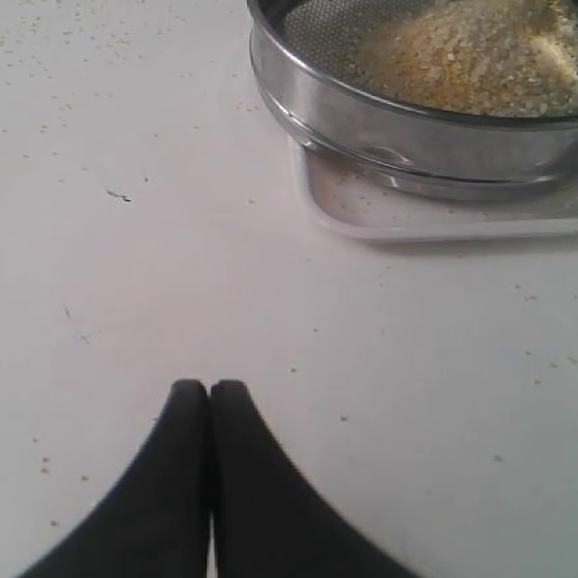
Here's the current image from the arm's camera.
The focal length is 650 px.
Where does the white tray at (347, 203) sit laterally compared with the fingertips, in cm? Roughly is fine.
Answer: 7 cm to the right
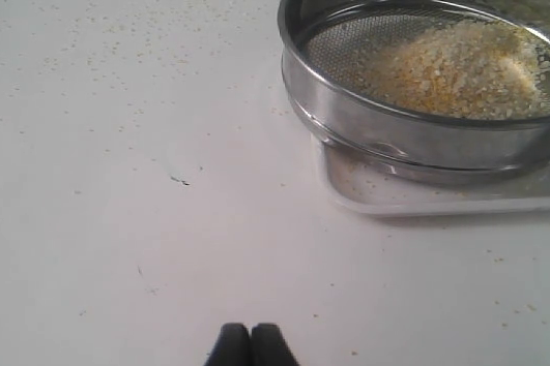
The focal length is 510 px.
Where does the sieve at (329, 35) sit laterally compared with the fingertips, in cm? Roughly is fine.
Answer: 6 cm to the right
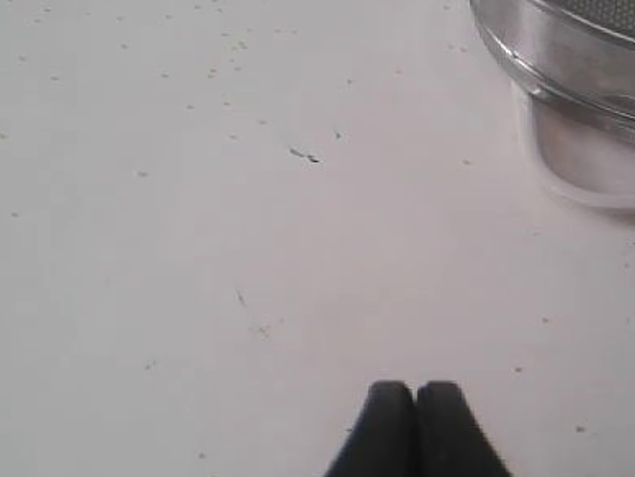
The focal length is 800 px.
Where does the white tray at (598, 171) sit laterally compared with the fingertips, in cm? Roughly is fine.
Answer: 7 cm to the right
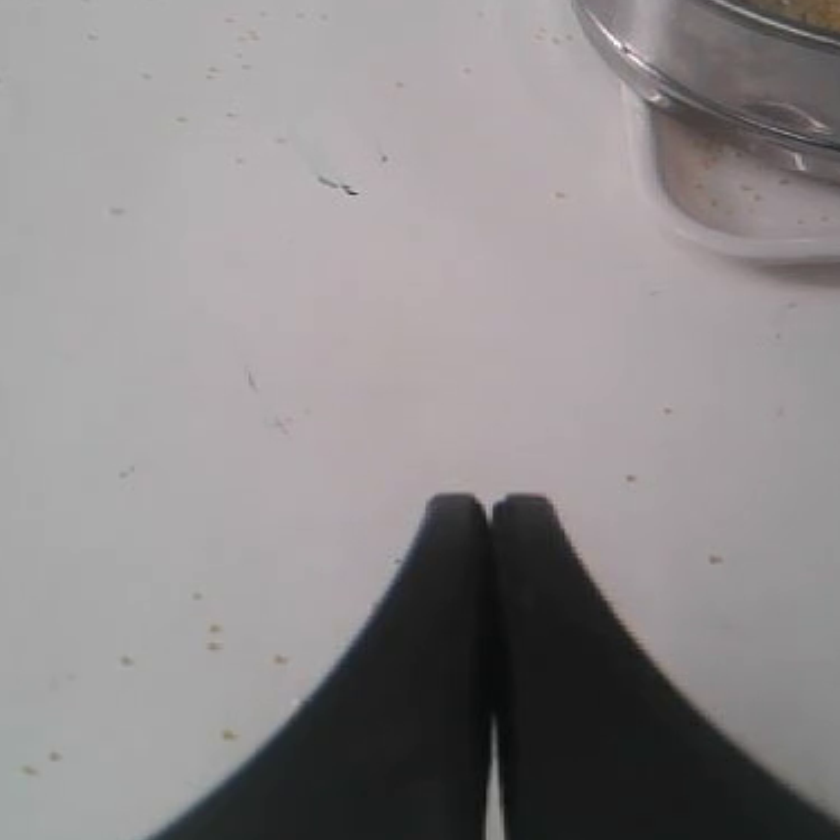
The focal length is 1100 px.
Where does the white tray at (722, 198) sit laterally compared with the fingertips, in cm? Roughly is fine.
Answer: 7 cm to the right
